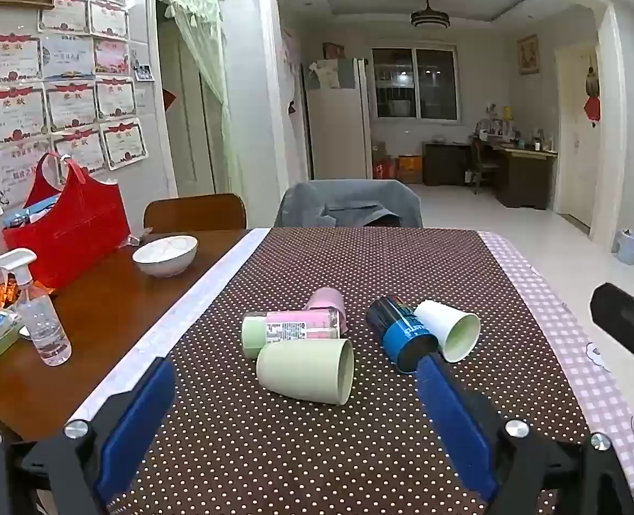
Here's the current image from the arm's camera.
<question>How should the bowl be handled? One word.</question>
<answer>Carefully</answer>
<question>Relative to the pale green cup at (306, 371), how far back does the spot at pixel (494, 317) sit, in m? Leave out the unit.</question>
<answer>0.157</answer>
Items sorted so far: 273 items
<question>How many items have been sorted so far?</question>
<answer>So far, 273 items have been sorted.</answer>
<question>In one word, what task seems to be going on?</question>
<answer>Tidying</answer>
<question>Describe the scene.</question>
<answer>Several cups and cylindrical containers lie on their sides on a dark polka-dot tablecloth, with two blue-padded gripper parts in front. A red bag, a bowl and a spray bottle sit on the wooden surface to the left. Behind the table are chairs, a wall of certificates and a room with a fridge and a desk.</answer>
<question>Which is further off, the blue-and-black cup at (401, 333) or the pink cup at (328, 303)?</question>
<answer>pink cup</answer>
